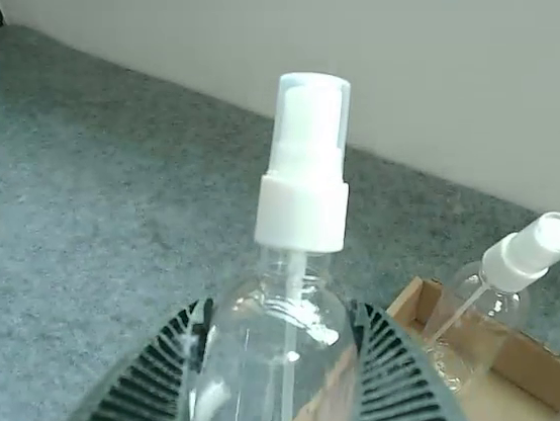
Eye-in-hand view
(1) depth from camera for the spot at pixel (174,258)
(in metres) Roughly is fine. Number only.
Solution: 0.34
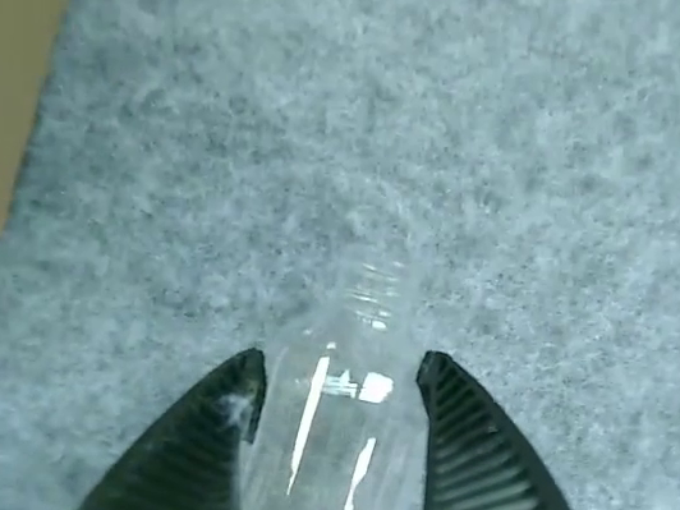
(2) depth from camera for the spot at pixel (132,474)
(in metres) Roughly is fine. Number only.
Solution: 0.08
